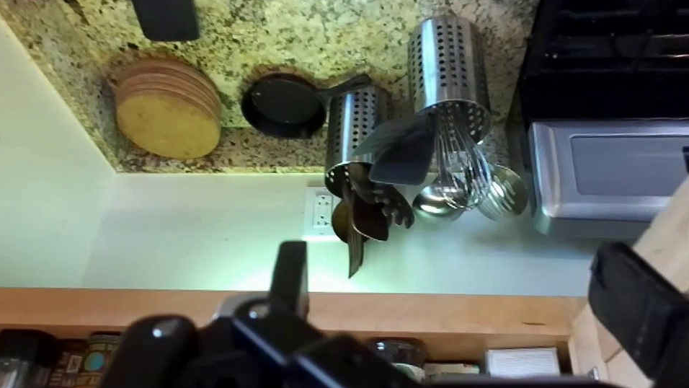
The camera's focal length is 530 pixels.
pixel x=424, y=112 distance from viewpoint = 75 centimeters.
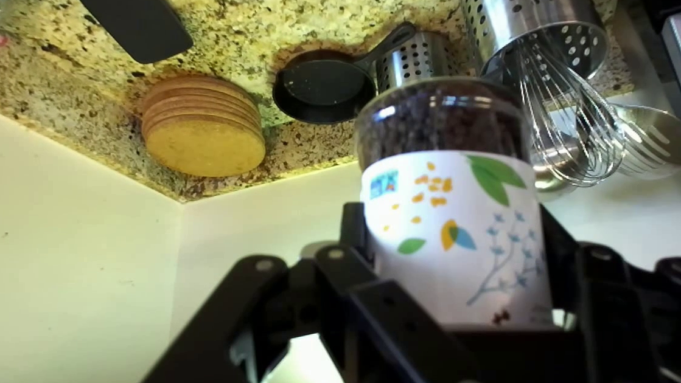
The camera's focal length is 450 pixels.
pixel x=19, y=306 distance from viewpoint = 57 centimeters.
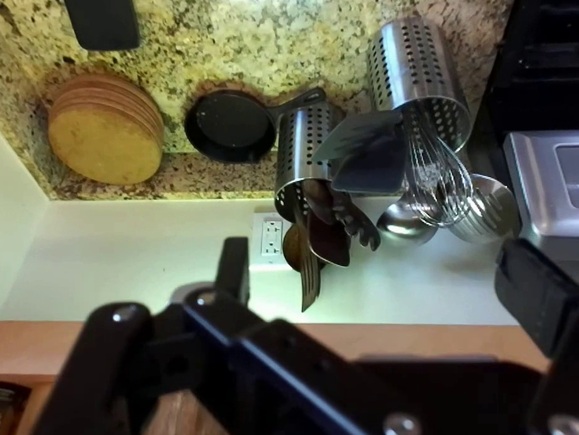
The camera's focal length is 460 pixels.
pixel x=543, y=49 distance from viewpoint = 67 centimeters.
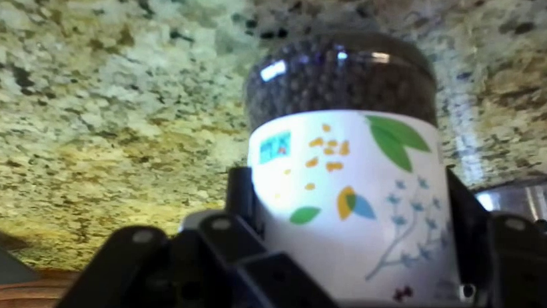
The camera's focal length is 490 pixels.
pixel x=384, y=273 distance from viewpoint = 12 centimeters.
